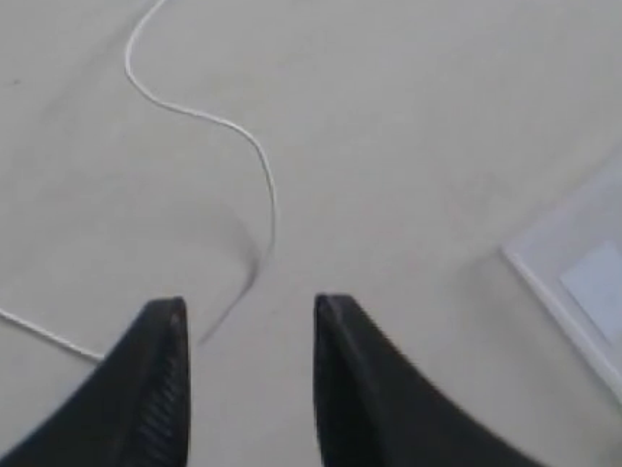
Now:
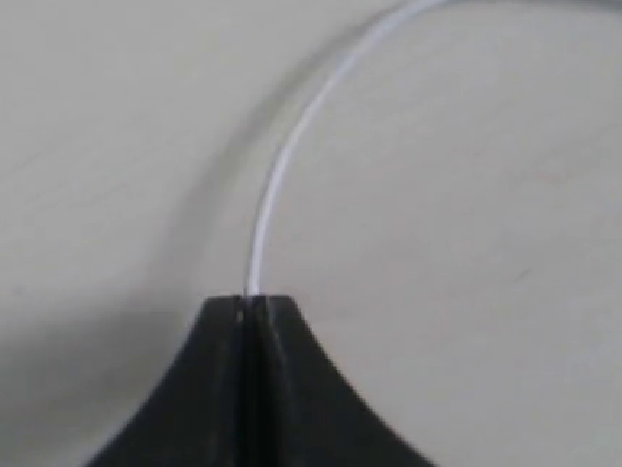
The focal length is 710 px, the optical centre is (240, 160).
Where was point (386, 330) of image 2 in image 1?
[259, 94]
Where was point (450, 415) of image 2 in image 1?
[297, 136]
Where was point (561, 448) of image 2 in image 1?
[354, 147]
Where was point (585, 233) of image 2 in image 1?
[334, 31]
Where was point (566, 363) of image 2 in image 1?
[343, 98]
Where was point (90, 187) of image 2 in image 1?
[116, 40]
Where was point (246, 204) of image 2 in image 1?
[186, 38]
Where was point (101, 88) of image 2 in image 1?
out of view
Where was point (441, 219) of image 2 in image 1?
[272, 33]
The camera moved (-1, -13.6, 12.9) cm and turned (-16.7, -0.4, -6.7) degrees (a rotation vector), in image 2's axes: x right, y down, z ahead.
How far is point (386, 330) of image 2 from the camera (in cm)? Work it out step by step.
Same point in image 1: (259, 94)
Lens distortion: small
With the camera's turn undone = (259, 94) rotated by (16.7, 0.4, 6.7) degrees = (286, -123)
Parallax in y = -123 - 330 = -453 px
Pixels from centre = -123 - 160 = -283 px
Depth = (focal length · move down - pixels from centre · move ahead) / parallax = (710 · (-13.6) - (-283) · 12.9) / (-453) = (-9656 - (-3650.7)) / (-453) = -6005.3 / (-453) = 13.3 cm
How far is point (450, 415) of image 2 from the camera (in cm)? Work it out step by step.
Same point in image 1: (297, 136)
Lens distortion: small
With the camera's turn undone = (297, 136) rotated by (16.7, 0.4, 6.7) degrees = (320, -71)
Parallax in y = -71 - 415 = -486 px
Pixels from centre = -71 - 160 = -231 px
Depth = (focal length · move down - pixels from centre · move ahead) / parallax = (710 · (-13.6) - (-231) · 12.9) / (-486) = (-9656 - (-2979.9)) / (-486) = -6676.1 / (-486) = 13.7 cm
